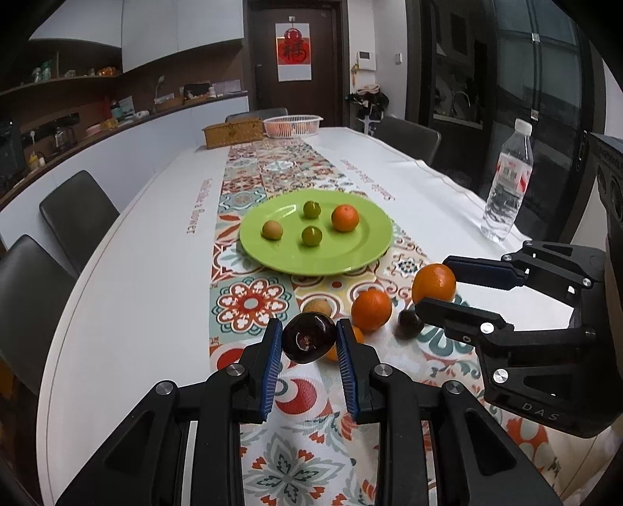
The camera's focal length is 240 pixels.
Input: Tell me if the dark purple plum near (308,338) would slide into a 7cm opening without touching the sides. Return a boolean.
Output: True
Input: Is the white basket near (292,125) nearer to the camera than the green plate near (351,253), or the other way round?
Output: The green plate.
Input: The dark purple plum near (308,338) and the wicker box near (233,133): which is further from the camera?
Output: The wicker box.
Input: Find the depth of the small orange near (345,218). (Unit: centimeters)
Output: Around 32.8cm.
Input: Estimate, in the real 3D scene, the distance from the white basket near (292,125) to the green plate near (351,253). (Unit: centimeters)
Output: Around 82.3cm.
